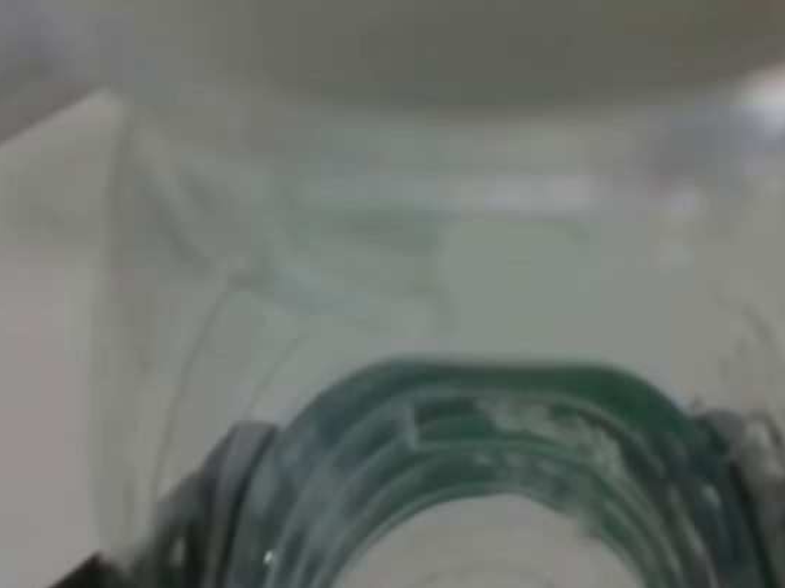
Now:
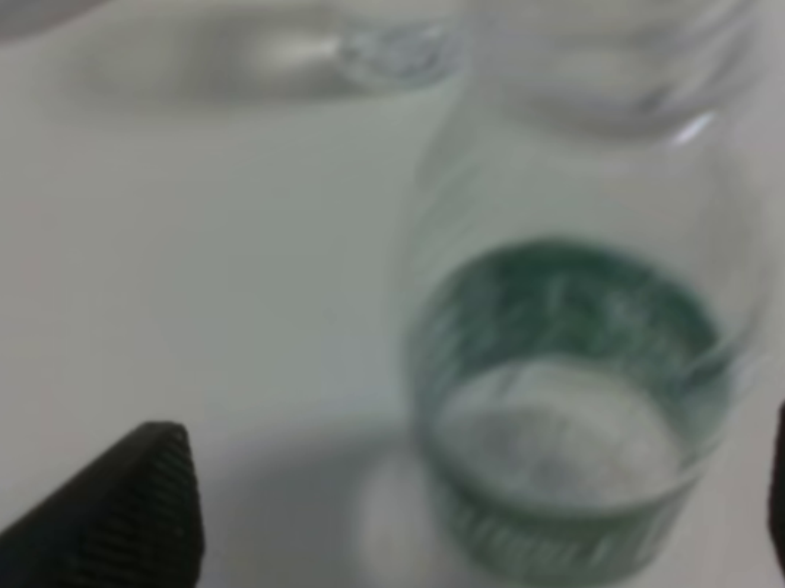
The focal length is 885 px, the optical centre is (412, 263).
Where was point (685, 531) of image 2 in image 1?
out of view
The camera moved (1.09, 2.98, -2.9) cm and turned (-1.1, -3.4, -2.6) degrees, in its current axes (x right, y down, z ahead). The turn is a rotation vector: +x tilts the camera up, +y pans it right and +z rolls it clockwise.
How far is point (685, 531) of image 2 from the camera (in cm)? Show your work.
In image 1: out of view, so can't triangulate
Estimated depth: about 20.9 cm
